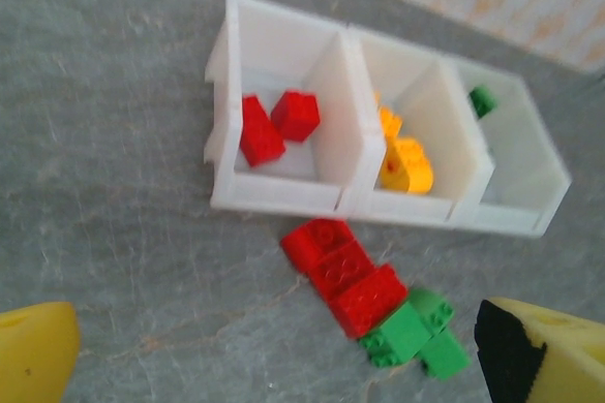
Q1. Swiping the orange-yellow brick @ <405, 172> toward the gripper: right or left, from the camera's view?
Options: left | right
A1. left

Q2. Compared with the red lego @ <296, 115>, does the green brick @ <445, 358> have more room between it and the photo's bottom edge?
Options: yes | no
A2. no

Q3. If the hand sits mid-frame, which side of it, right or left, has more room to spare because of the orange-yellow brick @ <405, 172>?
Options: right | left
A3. left

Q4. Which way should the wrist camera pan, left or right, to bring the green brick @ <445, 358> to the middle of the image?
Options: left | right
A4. right

